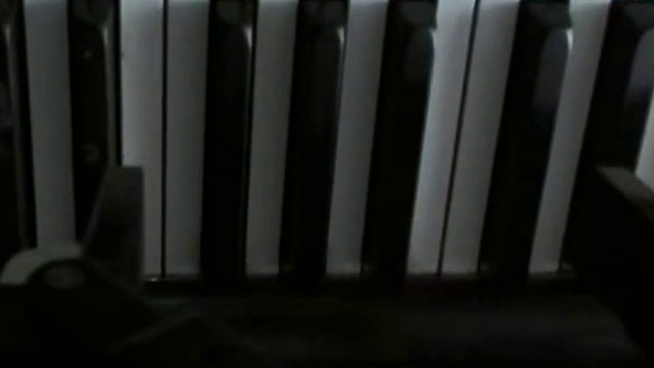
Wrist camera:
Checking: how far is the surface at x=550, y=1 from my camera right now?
25.4 centimeters
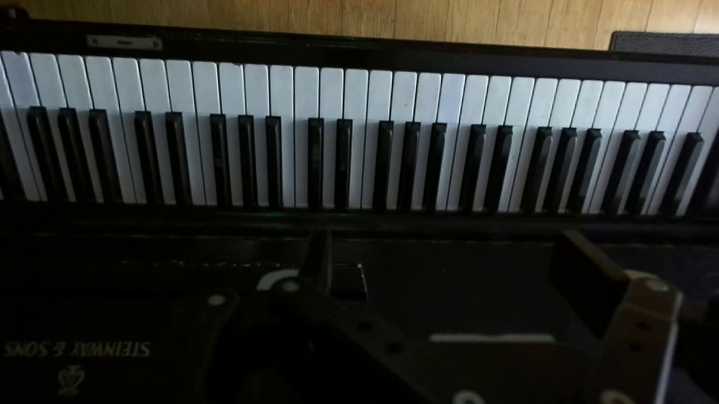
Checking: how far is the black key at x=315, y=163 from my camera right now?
41.9 centimeters
